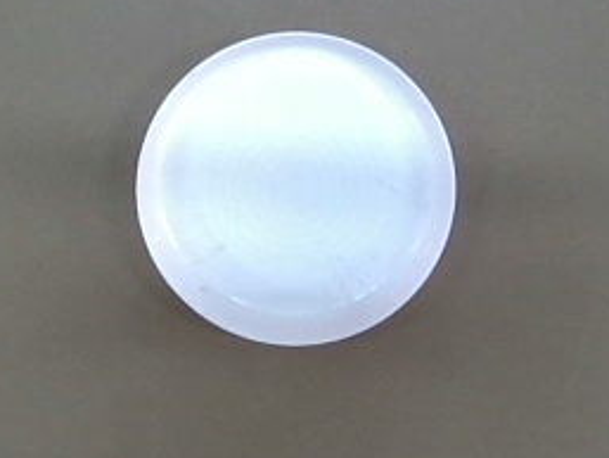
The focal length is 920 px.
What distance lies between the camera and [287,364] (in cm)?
57.4

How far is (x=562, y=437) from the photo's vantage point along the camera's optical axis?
1.929ft

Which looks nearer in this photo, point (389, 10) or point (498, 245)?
point (389, 10)

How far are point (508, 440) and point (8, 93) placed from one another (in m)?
0.37

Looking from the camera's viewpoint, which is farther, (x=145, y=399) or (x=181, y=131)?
(x=145, y=399)

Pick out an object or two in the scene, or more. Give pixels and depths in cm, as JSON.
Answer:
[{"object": "pale pink plate", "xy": [297, 188], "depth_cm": 54.0}]

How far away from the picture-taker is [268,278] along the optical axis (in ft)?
1.81

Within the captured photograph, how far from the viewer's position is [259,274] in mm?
551

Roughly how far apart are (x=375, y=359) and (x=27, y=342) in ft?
0.71

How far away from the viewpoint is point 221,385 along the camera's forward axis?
0.58 meters

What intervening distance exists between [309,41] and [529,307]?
0.693 ft

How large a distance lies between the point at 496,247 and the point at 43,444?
0.31m

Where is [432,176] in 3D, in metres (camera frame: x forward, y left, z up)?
(0.535, -0.074, 0.031)

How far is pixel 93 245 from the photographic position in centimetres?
55.3

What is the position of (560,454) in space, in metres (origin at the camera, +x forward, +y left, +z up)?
(0.590, -0.162, -0.142)

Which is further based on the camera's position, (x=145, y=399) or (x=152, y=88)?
(x=145, y=399)

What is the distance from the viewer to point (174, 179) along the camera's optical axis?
1.752 feet

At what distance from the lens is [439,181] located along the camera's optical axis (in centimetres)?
53.5
